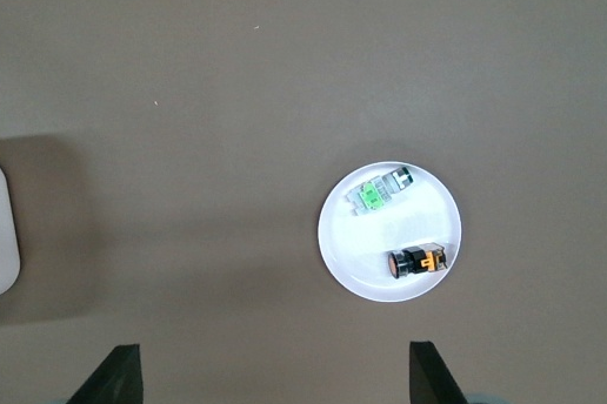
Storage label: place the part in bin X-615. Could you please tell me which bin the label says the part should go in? Bin X-615
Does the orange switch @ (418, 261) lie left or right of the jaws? Right
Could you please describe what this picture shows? Two small components, one with a green part and one black and orange, rest on a round white plate on a plain greyish-brown surface, with dark gripper fingers at the bottom edge and part of a white object at the left.
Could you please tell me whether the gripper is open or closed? The gripper is open.
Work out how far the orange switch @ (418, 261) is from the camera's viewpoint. 58cm
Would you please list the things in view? White plate, two small components, gripper fingers, part of a white object
